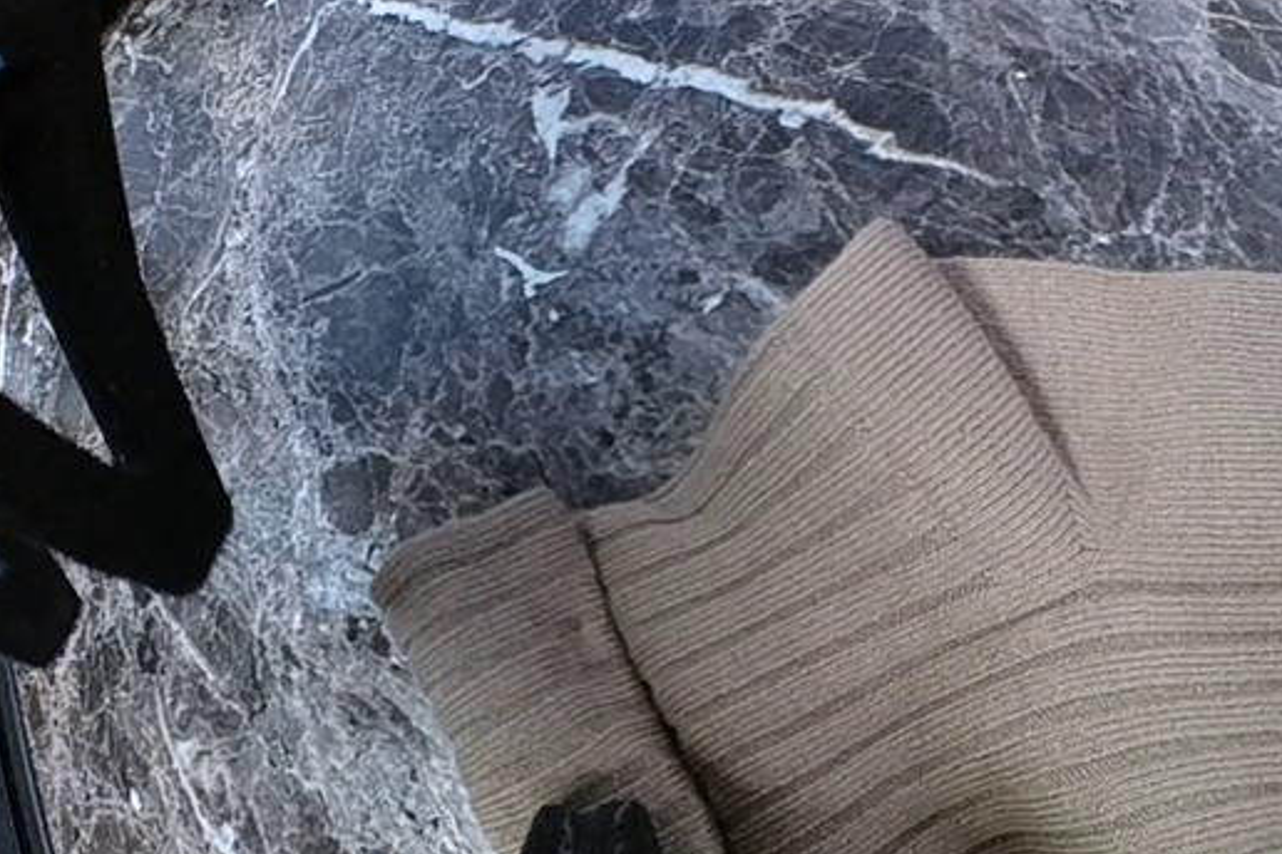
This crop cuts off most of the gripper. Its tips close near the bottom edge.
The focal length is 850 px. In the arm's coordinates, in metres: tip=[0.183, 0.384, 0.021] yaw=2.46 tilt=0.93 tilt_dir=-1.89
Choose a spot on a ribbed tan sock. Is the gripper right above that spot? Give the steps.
Ribbed tan sock: at (1004, 614)
Where the gripper would land: (641, 831)
Gap right in the picture ≈ 0.050 m
Gap up in the picture ≈ 0.024 m
Picture right, in the arm's axes = (cos(yaw), sin(yaw)) = (cos(2.46), sin(2.46)) = (-0.777, 0.630)
Picture up, in the arm's axes = (-sin(yaw), cos(yaw)) = (-0.630, -0.777)
Move = gap right × picture right + gap up × picture up = 0.050 × (-0.777, 0.630) + 0.024 × (-0.630, -0.777) = (-0.054, 0.013) m
Target = tip + move = (0.183, 0.384) + (-0.054, 0.013) = (0.129, 0.397) m
Length of the move = √((-0.054)² + 0.013²) = 0.056 m
Lined up (within 0.02 m)? 0.056 ≥ 0.02, so no
